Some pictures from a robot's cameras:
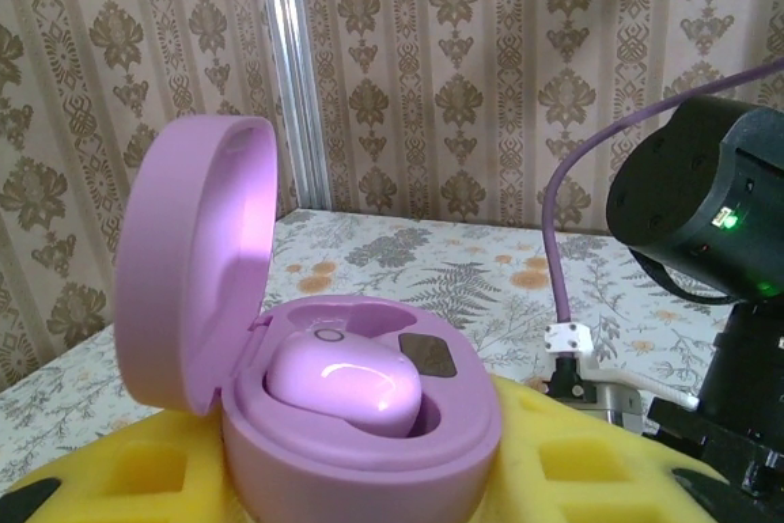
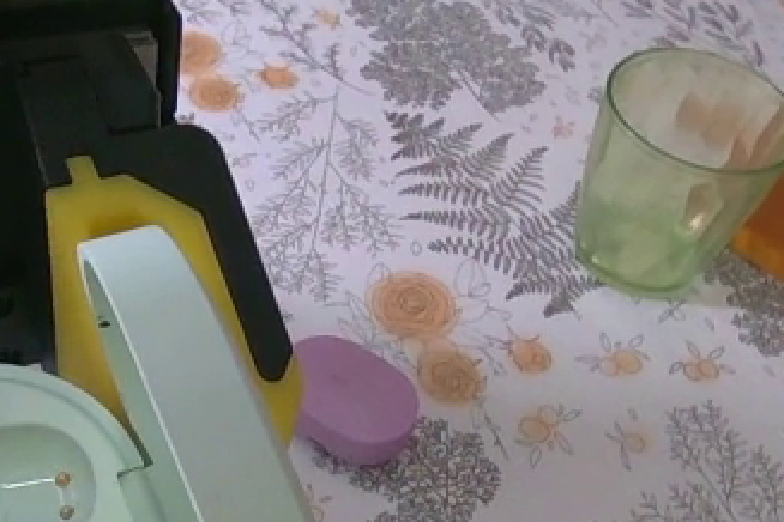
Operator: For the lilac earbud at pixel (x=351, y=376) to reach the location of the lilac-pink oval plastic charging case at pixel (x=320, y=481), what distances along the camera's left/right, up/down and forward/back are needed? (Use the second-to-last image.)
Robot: 0.2 inches left, 0.4 inches down, 0.4 inches back
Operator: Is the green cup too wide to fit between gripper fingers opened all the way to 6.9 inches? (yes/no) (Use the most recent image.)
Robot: No
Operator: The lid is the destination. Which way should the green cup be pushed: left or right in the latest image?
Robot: Left
